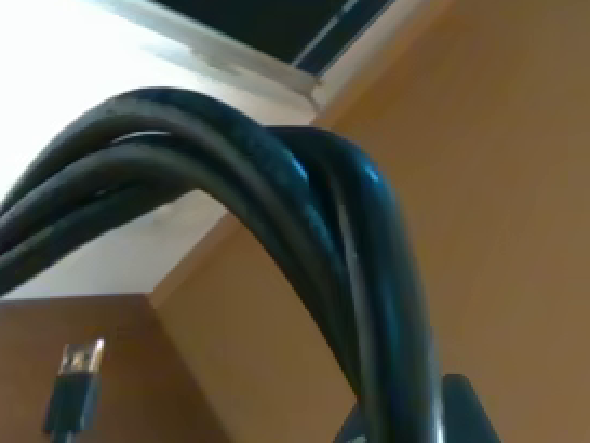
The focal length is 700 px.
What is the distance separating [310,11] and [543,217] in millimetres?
373

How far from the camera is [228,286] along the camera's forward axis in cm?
102.1

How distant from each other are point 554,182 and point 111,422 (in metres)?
0.576

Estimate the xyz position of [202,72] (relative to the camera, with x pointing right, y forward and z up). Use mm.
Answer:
(-94, 753, 156)

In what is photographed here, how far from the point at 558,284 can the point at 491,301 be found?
83mm

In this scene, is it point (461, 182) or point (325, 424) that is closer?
point (461, 182)

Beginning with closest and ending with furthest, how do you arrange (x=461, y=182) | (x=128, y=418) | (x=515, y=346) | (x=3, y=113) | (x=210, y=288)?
(x=3, y=113) → (x=515, y=346) → (x=461, y=182) → (x=128, y=418) → (x=210, y=288)

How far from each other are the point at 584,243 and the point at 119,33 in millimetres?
521

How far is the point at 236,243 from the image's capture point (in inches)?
40.11

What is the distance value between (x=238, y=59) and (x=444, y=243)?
324 millimetres

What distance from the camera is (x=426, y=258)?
85.4cm

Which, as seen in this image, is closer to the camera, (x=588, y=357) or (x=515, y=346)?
(x=588, y=357)

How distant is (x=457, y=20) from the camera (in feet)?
2.806

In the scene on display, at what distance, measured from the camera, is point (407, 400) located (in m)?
0.072

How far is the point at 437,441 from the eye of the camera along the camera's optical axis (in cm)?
7.0

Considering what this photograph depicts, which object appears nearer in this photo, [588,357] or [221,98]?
[588,357]

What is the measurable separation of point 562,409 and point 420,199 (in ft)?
0.970

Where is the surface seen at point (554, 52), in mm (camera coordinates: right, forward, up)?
(304, 779, 199)

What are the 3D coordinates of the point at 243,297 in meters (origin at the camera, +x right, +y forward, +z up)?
(-0.066, 1.006, -0.102)

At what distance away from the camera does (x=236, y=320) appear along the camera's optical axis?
1008 millimetres

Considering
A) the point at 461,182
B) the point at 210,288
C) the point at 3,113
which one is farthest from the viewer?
the point at 210,288

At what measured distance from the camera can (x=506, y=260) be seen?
0.796m

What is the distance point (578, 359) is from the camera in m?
0.742
